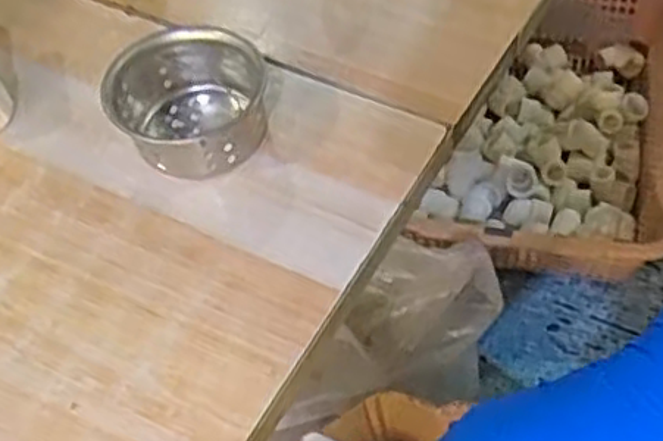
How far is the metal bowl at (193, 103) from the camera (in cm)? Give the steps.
Endpoints: (100, 103), (266, 103)
Real size: about 8.2 cm
Apparent size = 266 - 100 = 166 px
Focal length: about 870 px
Depth = focal length * real size / apparent size = 870 * 8.2 / 166 = 43.0 cm
